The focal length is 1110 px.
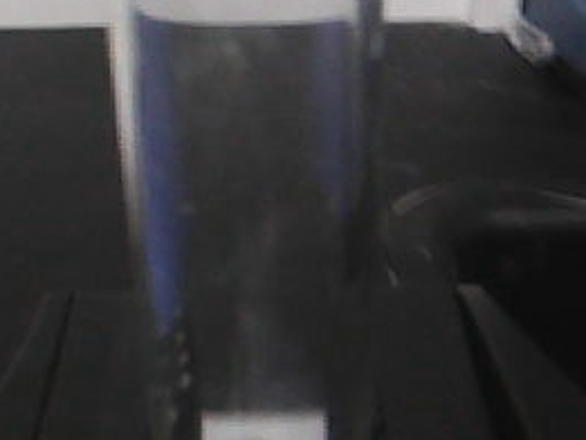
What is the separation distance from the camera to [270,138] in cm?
9.2

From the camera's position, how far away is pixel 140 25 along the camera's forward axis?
0.284ft

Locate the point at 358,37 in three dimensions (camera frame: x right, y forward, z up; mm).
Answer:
(5, 90, 15)

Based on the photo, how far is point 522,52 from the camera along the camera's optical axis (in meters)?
0.611

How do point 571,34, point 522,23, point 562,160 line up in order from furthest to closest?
point 522,23
point 571,34
point 562,160

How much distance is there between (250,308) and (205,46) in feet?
0.079

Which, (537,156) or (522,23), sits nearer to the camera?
(537,156)

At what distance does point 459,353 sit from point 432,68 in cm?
51.3

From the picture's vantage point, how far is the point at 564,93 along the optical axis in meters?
0.579

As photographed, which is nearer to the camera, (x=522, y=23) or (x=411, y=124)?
(x=411, y=124)

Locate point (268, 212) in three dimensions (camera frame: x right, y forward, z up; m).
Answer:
(-0.002, 0.095, 0.001)

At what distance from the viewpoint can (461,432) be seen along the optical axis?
91mm

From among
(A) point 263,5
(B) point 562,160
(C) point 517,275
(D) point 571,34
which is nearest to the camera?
(A) point 263,5

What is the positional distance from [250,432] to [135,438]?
1.2 cm

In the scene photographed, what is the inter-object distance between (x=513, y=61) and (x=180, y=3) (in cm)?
54.2

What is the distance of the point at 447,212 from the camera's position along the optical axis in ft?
1.602

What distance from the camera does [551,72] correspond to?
23.40 inches

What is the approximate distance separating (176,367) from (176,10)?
0.031 m

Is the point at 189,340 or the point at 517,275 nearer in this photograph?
the point at 189,340

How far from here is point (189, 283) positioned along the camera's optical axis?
97 millimetres

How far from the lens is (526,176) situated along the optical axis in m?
0.512

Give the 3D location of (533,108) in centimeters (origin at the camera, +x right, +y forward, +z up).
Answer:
(12.1, 56.3, 5.6)

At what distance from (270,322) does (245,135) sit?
0.017m
